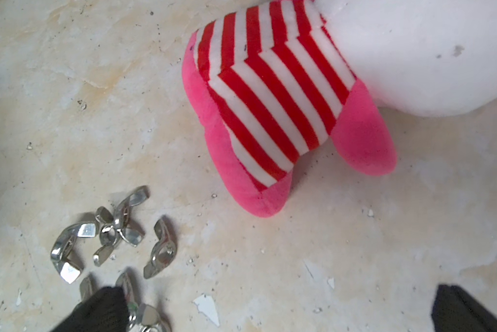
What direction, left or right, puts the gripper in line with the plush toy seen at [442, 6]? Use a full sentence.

Compared with the jaws, the plush toy is off to the right.

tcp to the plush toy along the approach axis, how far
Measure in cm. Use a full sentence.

For the fingertips to be even with the plush toy, the arm must advance 7.7cm.

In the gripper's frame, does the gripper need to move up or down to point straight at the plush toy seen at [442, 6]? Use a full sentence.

To aim directly at the plush toy seen at [442, 6], the end effector must shift, in its own frame, up.

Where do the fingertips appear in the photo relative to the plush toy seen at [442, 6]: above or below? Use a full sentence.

The fingertips appear below the plush toy seen at [442, 6] in the photo.

